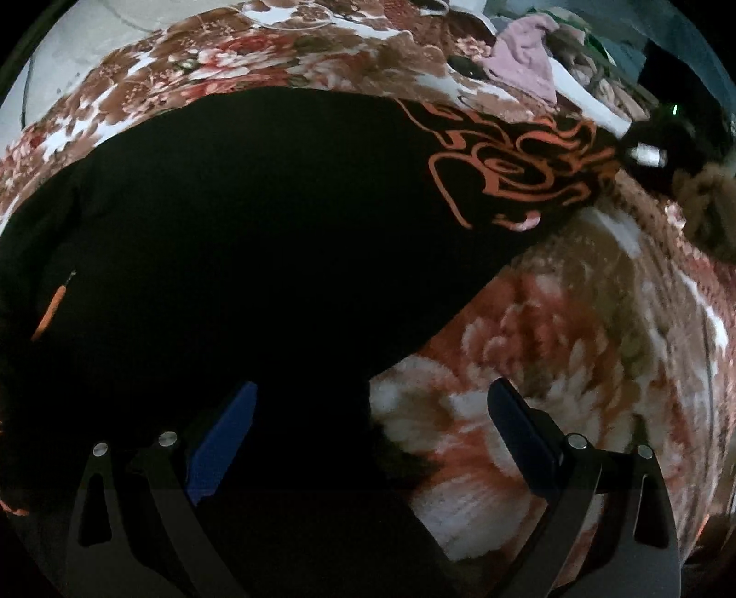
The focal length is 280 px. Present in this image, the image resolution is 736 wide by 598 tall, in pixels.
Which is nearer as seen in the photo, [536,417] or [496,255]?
[536,417]

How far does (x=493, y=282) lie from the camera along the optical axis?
0.503ft

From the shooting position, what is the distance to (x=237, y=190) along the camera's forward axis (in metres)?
0.128

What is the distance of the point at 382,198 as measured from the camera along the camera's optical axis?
0.152m

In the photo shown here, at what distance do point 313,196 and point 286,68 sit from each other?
0.303 metres

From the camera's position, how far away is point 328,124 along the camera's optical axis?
0.165 m

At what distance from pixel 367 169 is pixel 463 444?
0.518ft

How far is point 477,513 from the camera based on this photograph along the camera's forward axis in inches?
3.73

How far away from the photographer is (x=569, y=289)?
0.523 ft

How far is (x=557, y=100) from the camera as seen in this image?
393mm

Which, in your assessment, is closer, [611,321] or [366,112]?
[611,321]

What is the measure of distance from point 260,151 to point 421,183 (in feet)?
0.333

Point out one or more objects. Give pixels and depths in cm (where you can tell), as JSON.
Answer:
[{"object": "large black garment", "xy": [239, 221], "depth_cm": 12.4}, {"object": "floral blanket", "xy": [543, 349], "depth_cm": 13.6}, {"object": "lilac cloth", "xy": [524, 64]}]

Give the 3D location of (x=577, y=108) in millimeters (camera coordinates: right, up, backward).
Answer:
(447, 423, -376)

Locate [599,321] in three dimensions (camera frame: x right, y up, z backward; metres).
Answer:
(0.160, -0.013, -0.151)

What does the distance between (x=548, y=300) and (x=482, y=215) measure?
0.069 m

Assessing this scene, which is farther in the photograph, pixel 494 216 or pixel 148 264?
pixel 494 216

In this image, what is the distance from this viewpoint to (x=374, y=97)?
0.652 feet
